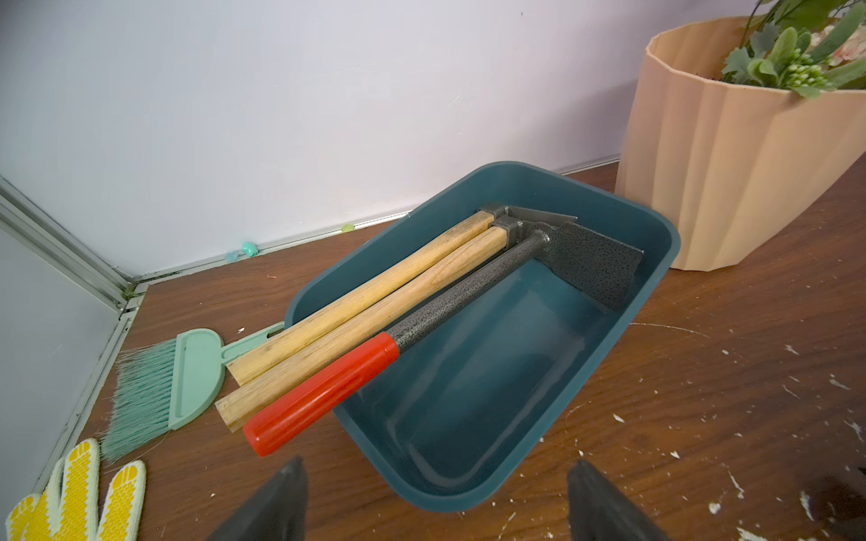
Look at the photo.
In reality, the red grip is 2.5 cm wide.
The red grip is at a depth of 19.4 cm.
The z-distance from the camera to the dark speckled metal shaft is 24.7 cm.
